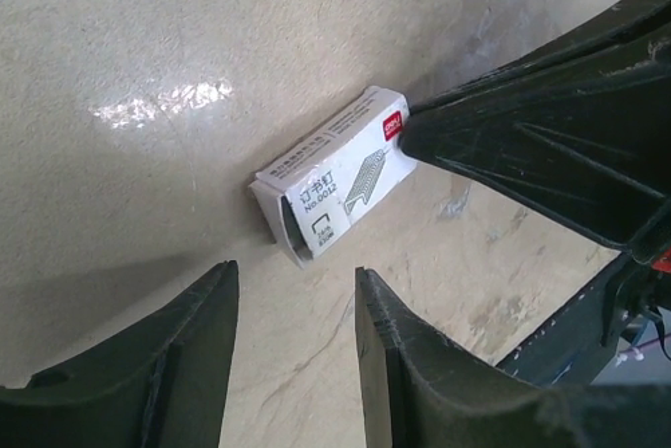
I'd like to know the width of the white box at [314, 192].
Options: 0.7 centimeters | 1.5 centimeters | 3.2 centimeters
3.2 centimeters
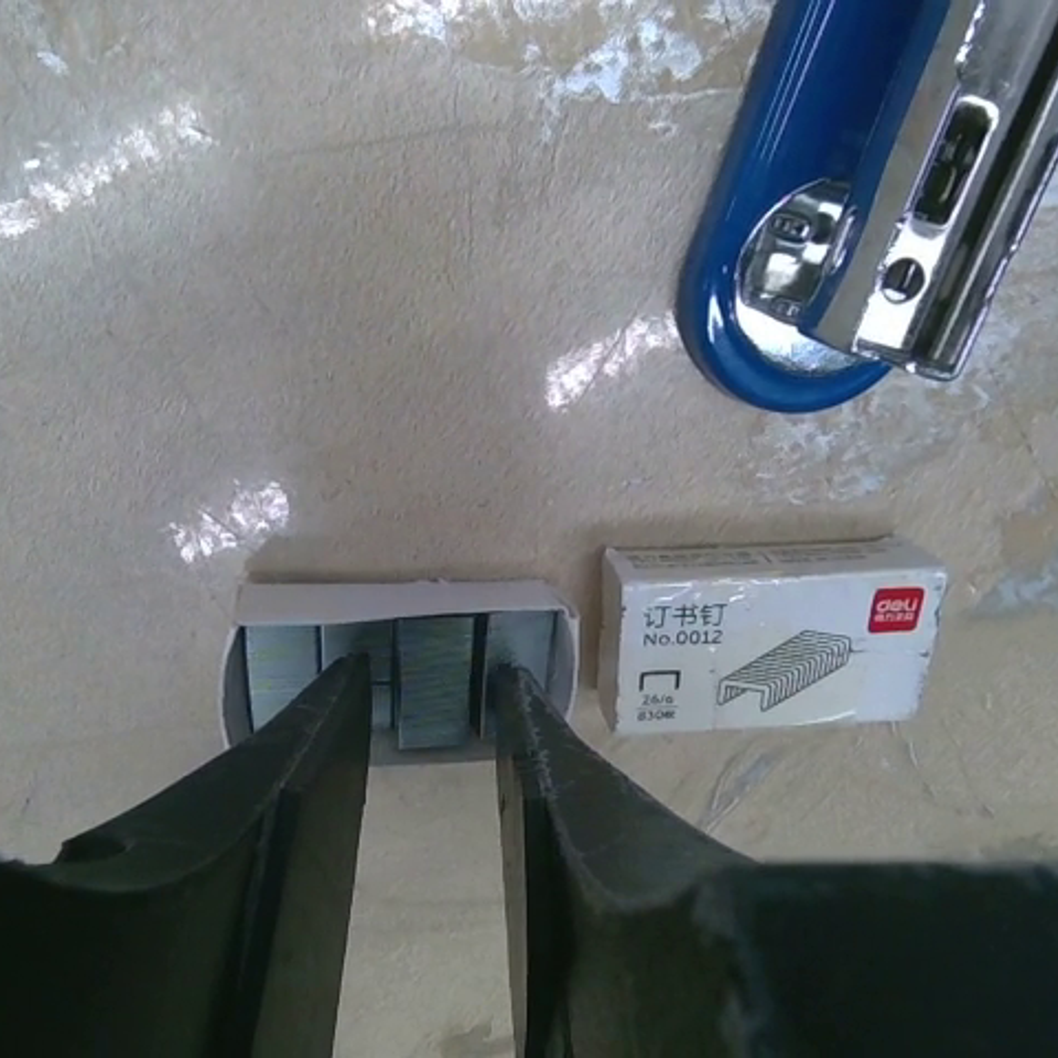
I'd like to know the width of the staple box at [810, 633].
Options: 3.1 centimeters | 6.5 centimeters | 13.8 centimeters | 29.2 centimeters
3.1 centimeters
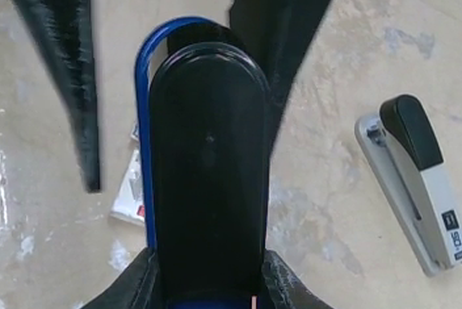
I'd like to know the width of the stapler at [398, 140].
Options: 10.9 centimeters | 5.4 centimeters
5.4 centimeters
